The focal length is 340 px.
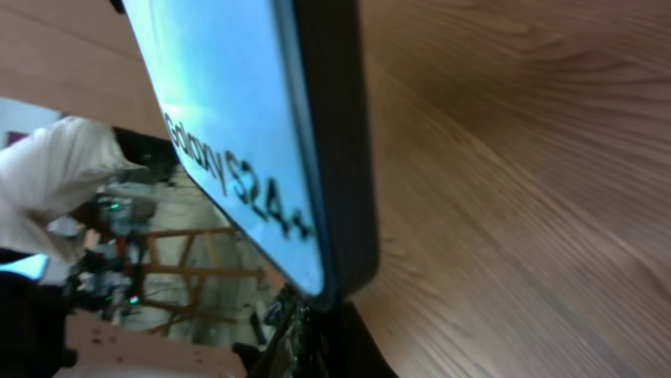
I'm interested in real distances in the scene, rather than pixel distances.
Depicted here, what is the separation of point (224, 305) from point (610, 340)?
2.405 metres

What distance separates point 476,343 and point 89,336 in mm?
359

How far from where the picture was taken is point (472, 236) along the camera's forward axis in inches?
14.50

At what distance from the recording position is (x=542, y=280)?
0.313 metres

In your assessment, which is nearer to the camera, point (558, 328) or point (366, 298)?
point (558, 328)

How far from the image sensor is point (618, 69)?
0.296 metres

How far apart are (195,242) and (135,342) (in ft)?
7.219

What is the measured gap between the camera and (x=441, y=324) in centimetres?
37.8

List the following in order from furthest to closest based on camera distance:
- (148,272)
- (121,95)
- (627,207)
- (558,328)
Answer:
(148,272)
(121,95)
(558,328)
(627,207)

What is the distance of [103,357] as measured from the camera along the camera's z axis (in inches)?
10.86

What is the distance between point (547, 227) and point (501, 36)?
21.7cm

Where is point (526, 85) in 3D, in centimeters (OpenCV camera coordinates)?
(20.2, -10.6, 35.1)

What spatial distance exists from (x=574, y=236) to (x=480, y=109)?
0.163 metres

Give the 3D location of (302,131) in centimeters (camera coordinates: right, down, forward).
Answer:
(-0.3, -0.5, 3.1)

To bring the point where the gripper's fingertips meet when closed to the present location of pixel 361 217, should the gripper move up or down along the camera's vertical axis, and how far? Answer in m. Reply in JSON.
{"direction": "up", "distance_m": 0.032}

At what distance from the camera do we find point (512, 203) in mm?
343

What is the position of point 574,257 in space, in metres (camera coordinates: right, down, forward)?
(0.213, 0.062, 0.298)

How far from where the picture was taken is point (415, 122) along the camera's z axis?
44.8 centimetres

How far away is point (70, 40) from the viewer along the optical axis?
1.834 feet

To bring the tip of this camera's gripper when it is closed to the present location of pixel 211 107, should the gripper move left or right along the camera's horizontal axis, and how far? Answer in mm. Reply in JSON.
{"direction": "left", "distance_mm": 17}

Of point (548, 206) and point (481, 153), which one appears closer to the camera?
point (548, 206)

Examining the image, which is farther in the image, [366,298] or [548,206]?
[366,298]

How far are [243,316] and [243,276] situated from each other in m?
0.256

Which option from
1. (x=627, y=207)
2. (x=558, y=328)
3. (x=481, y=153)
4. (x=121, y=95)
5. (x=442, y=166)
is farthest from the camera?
(x=121, y=95)

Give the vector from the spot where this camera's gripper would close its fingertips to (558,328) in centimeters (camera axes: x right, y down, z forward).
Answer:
(20.0, 9.0, 20.4)

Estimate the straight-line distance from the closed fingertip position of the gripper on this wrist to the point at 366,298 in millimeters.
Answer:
390

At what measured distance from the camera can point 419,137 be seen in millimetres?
440
